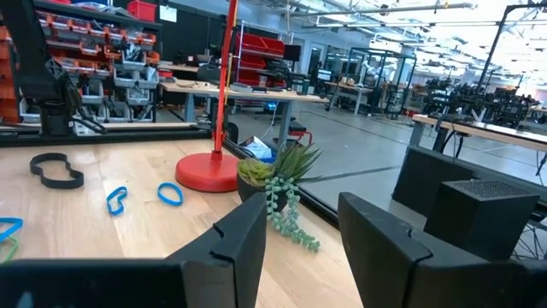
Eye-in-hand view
The gripper needs to line up with the plant near <255, 170>; what side-to-side move does that take? Give it in centimeters. Roughly is fine. -> left 4 centimeters
how far ahead of the gripper tips is the plant near <255, 170> along its axis
Give it in centimeters. Roughly is fine. -> 31 centimeters
